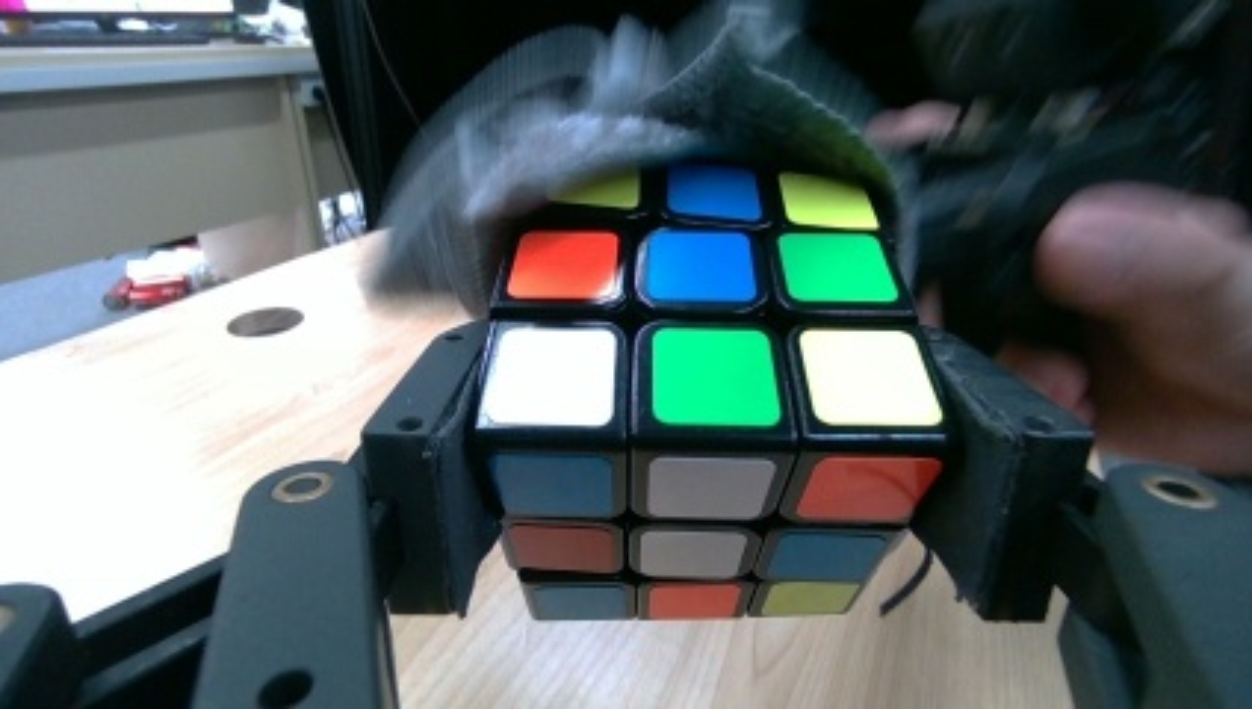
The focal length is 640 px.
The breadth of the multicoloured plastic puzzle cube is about 2.3 in.
